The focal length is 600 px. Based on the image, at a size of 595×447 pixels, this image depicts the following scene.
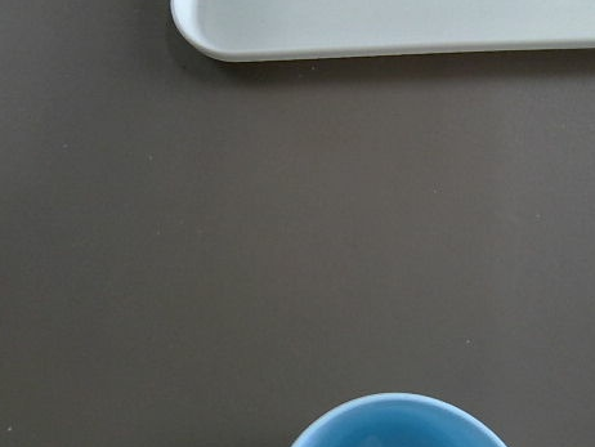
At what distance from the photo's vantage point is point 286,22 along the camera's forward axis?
1.002 feet

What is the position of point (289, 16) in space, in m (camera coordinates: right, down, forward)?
(-0.004, -0.105, 0.307)

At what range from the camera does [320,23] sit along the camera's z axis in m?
0.303

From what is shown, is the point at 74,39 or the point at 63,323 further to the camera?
the point at 74,39

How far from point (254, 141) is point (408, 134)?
74 millimetres

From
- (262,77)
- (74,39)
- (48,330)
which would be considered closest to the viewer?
(48,330)

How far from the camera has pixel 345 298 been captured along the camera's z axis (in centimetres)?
26.2

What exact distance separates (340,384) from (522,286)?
89 millimetres

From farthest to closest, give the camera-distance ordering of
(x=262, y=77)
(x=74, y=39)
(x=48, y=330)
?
1. (x=74, y=39)
2. (x=262, y=77)
3. (x=48, y=330)

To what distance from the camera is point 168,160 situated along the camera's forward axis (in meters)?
0.294

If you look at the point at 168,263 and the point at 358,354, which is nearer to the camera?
the point at 358,354

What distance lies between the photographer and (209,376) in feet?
0.853

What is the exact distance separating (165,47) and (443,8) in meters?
0.141

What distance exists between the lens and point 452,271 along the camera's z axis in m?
0.260

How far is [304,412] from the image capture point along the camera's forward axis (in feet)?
0.821

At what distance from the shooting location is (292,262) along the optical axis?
0.271 metres

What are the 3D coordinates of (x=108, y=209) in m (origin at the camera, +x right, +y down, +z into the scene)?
(-0.090, -0.007, 0.290)

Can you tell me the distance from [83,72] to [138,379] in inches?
6.30

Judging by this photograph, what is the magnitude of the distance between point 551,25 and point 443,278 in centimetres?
13.6

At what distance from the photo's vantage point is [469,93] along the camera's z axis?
28.4 centimetres

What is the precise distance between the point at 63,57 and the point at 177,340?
16.3 centimetres

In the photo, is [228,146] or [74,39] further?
[74,39]

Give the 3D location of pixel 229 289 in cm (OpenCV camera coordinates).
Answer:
(-3.1, 3.0, 27.1)
